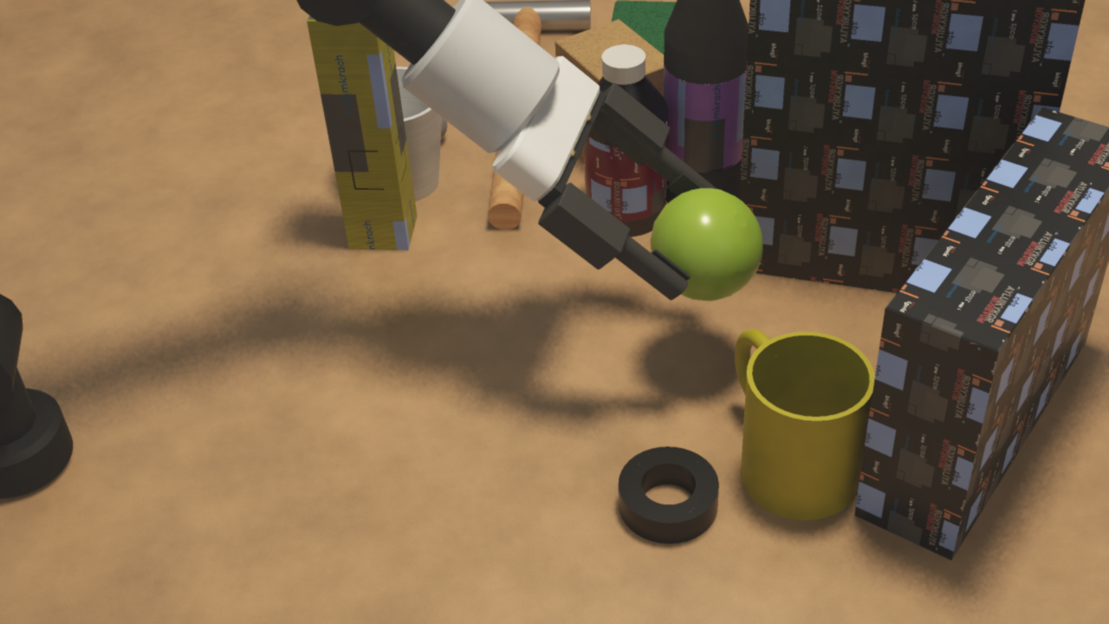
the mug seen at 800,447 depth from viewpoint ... 79.3 cm
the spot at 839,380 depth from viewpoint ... 84.1 cm
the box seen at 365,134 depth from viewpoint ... 97.0 cm
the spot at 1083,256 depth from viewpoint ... 79.9 cm
